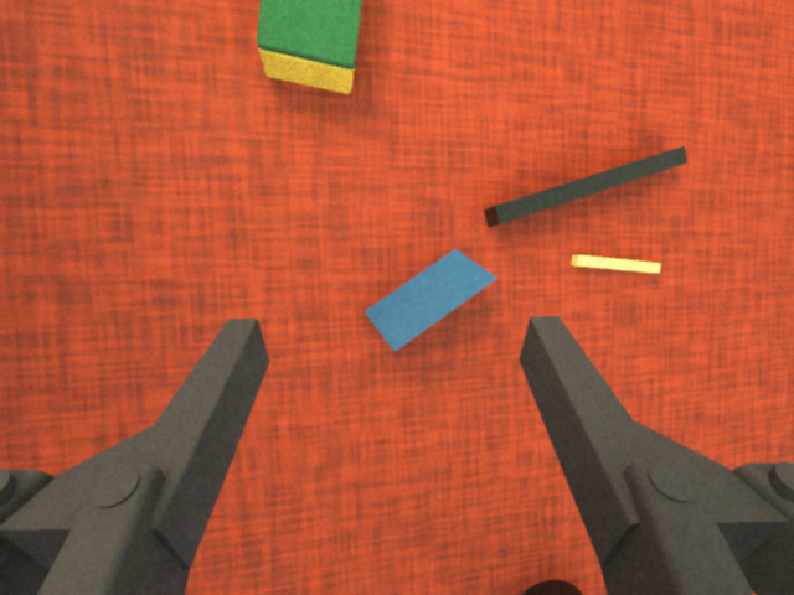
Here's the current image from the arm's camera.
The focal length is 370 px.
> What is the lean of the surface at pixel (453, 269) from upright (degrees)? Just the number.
34
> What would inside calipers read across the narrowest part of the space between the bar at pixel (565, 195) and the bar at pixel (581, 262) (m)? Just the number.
0.047
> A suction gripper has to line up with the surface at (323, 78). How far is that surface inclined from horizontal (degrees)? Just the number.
90
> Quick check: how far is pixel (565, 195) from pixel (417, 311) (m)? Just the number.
0.157
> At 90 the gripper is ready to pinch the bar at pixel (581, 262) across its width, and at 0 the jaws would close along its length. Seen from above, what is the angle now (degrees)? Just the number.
5
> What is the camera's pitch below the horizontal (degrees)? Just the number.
78
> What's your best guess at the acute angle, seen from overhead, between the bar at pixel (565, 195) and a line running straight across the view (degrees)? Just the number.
18
